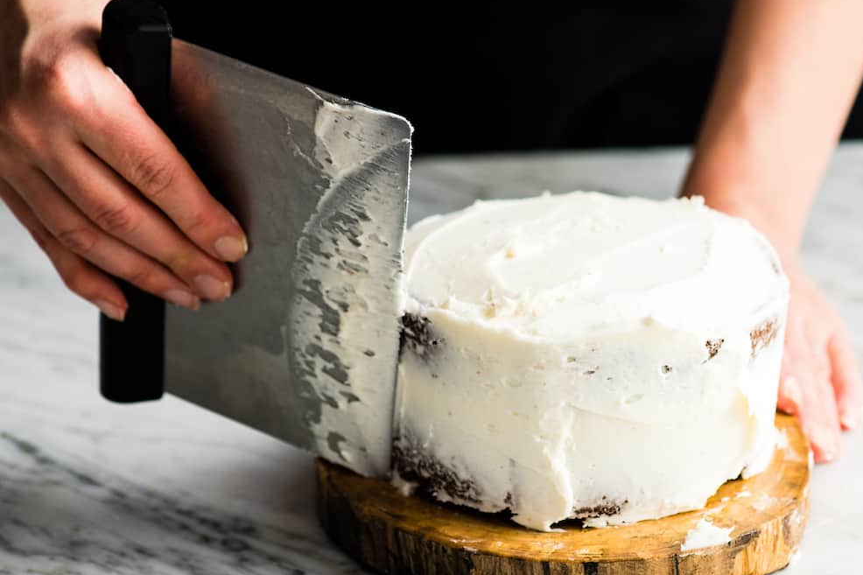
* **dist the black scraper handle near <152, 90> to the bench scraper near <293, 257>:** 3.3in
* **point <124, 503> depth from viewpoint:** 32.7in
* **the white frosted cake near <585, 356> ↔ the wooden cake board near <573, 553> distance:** 3.0in
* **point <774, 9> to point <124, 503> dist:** 16.5in
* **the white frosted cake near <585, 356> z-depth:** 29.0in
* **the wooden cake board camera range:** 29.5in
